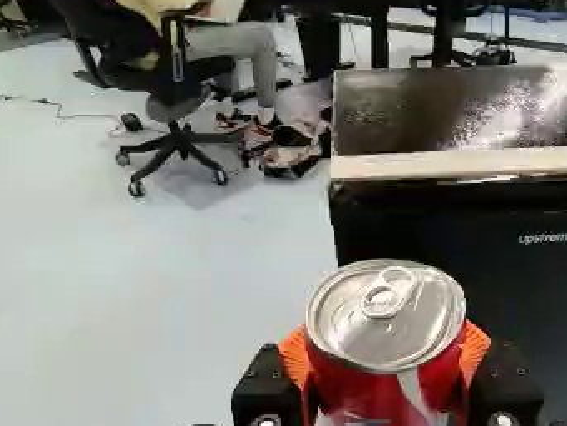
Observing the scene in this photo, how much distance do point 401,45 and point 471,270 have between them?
4288 millimetres

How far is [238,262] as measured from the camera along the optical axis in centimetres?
162.7

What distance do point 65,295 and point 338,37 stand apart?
2.931 meters

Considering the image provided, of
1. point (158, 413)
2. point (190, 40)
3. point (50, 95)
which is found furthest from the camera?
point (50, 95)

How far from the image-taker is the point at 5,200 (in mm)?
2362

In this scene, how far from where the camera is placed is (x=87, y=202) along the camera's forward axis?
2.223 meters

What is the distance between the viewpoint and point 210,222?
1.893 metres

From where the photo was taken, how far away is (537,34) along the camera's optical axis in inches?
159.70

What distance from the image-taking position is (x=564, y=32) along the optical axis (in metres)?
4.106

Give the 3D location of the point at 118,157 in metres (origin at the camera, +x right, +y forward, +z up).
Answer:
(-0.839, 2.453, 0.280)

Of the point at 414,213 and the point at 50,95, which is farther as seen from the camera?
the point at 50,95

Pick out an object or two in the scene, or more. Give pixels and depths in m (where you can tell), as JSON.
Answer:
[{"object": "fridge", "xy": [554, 262], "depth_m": 0.385}, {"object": "red drink can", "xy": [384, 320]}]

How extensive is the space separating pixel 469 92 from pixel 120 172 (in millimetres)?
2179

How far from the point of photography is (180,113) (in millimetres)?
2116

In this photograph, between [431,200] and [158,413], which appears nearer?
[431,200]

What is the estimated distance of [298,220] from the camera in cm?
180.2

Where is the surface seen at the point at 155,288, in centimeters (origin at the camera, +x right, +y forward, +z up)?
(-44.6, 157.5, -28.1)

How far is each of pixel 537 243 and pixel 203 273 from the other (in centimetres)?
136.3
